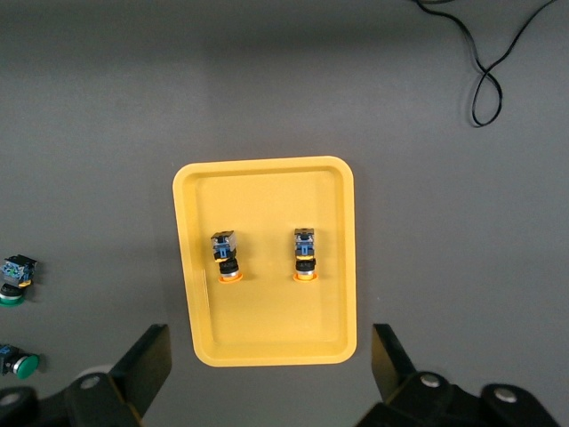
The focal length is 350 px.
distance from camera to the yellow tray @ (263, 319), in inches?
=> 22.8 inches
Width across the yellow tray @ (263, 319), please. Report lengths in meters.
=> 0.262 meters
